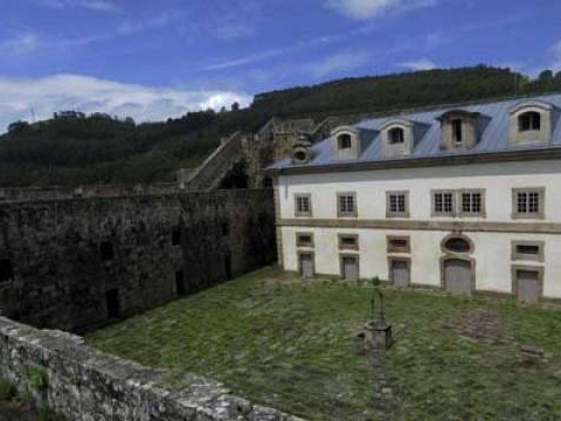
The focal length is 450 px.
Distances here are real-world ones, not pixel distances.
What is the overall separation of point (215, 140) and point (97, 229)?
61344 millimetres

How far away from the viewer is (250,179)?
33.6 meters

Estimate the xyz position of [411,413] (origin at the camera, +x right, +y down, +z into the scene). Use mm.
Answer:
(3110, 4771, 10238)

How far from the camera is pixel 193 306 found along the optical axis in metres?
22.2

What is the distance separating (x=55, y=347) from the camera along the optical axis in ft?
22.6

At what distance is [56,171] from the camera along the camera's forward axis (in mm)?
64945

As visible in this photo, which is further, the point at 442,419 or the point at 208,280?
the point at 208,280

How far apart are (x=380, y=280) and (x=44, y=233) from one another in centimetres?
1482

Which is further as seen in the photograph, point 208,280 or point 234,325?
point 208,280

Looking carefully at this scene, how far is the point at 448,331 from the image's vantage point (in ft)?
50.7

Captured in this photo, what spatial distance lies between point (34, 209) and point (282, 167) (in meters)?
12.2

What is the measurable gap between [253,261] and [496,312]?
645 inches

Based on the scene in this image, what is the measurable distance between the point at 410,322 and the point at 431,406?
21.5ft

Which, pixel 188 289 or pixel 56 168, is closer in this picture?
pixel 188 289

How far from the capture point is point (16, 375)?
7.31 metres

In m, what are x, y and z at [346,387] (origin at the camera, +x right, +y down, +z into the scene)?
(1.81, 4.73, 11.91)

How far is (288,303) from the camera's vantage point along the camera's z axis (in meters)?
20.9

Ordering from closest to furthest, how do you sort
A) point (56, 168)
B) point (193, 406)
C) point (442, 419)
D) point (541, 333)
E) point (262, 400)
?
point (193, 406) → point (442, 419) → point (262, 400) → point (541, 333) → point (56, 168)

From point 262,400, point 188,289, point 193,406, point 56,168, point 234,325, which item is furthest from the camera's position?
point 56,168

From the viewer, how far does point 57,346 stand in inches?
274

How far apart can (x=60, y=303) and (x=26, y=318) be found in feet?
4.29

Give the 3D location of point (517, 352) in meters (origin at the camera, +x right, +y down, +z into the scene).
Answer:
(7.33, 4.41, 13.00)

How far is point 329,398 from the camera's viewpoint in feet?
37.5
